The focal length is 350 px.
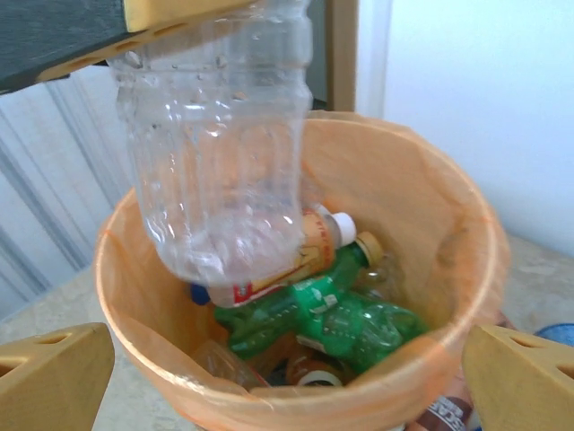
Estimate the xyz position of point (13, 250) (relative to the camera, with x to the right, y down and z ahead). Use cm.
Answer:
(-46.6, 6.5, 60.3)

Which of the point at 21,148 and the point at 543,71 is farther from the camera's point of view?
the point at 21,148

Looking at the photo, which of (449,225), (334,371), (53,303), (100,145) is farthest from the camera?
(100,145)

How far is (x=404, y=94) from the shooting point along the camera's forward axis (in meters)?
0.631

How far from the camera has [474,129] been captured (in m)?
0.573

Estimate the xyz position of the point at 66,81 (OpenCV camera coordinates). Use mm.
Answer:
(-344, -208, 553)

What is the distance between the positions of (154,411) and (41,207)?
40.2 cm

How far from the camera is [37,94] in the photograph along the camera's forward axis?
1.748ft

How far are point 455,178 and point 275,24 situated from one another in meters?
0.204

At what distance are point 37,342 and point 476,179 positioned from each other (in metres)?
0.670

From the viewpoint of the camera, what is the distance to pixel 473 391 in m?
0.090

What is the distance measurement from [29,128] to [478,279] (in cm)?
63.7

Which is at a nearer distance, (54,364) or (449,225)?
(54,364)

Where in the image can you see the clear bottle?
[215,153]

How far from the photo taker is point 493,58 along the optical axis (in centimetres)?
50.0

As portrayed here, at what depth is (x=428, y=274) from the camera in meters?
0.319

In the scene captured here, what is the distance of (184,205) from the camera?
4.65 inches

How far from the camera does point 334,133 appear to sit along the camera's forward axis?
34.0 cm
